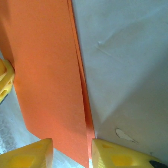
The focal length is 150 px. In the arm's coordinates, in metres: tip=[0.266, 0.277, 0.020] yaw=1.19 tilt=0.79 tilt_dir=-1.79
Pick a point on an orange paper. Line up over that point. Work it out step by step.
Orange paper: pixel (45, 74)
Spot straight below the gripper: (82, 137)
Error right in the image ≈ -0.035 m
Error up in the image ≈ 0.036 m
Image right, in the arm's axes = (cos(yaw), sin(yaw)) = (cos(1.19), sin(1.19)) = (0.372, 0.928)
Image up, in the arm's axes = (-sin(yaw), cos(yaw)) = (-0.928, 0.372)
Move = error right × image right + error up × image up = -0.035 × (0.372, 0.928) + 0.036 × (-0.928, 0.372) = (-0.046, -0.019) m
Target = tip + move = (0.266, 0.277) + (-0.046, -0.019) = (0.220, 0.258) m
Distance to move = √((-0.046)² + (-0.019)²) = 0.050 m
Already lined up (within 0.02 m)? 0.050 ≥ 0.02, so no
